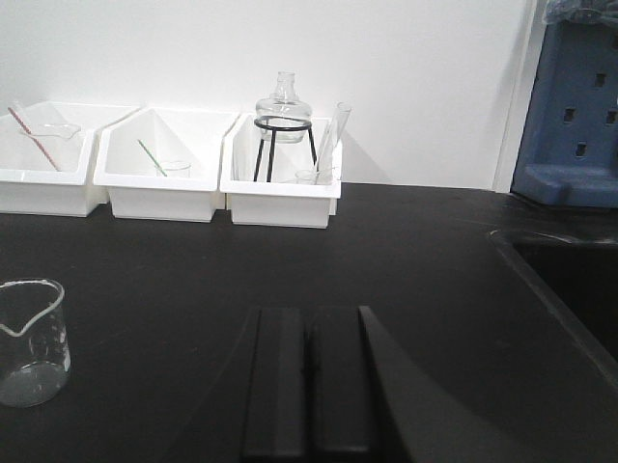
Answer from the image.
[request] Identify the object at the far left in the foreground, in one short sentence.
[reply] It is a clear beaker with a pouring spout.
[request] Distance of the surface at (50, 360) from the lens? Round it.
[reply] That's 34 cm.
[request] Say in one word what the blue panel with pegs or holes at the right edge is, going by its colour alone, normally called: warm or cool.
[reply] Cool
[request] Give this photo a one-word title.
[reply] Labware
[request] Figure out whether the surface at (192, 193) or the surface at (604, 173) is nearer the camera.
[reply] Closer: the surface at (192, 193)
